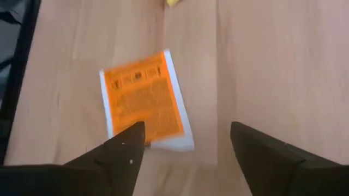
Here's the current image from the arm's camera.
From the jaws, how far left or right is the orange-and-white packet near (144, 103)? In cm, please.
3.3 cm to the left
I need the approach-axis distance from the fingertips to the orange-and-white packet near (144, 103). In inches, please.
1.2 in
